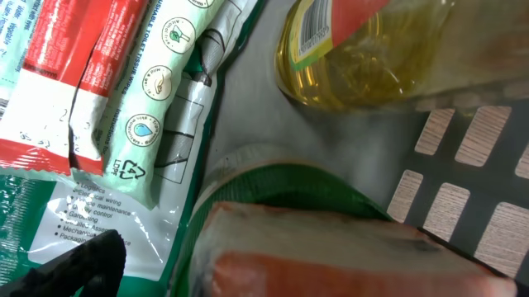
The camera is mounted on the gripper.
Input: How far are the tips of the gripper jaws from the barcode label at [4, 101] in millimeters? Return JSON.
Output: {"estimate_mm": 97}
